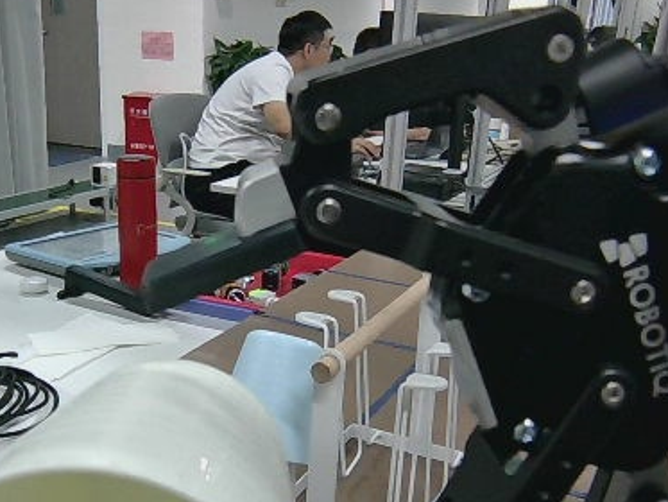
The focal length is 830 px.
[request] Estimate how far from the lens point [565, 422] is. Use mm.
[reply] Roughly 191 mm.
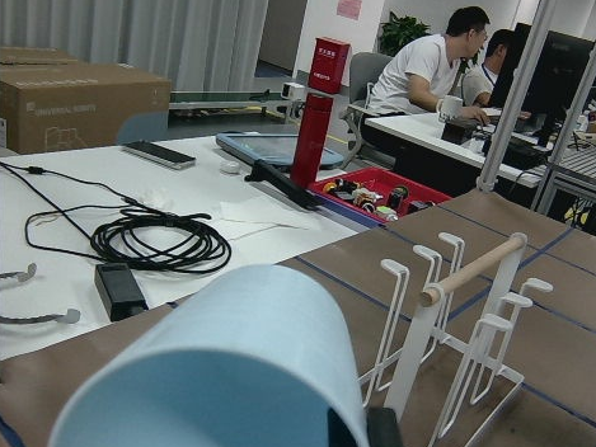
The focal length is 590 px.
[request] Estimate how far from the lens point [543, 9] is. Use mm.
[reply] Roughly 1183 mm.
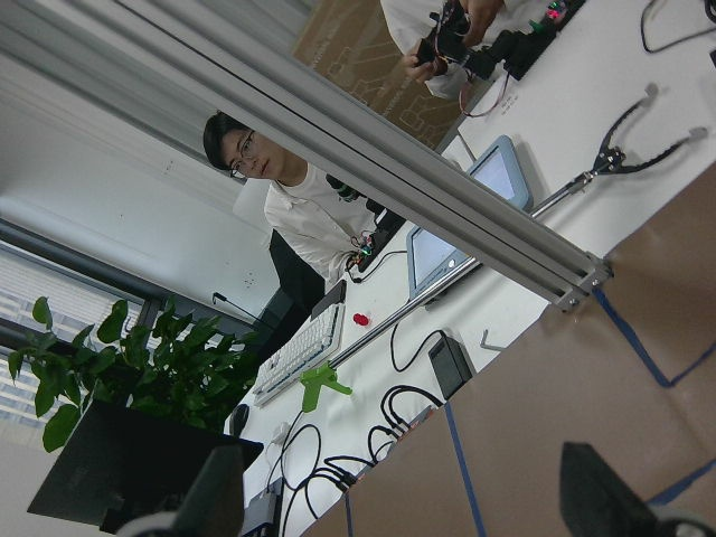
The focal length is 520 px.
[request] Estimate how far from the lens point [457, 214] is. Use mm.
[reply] Roughly 485 mm.
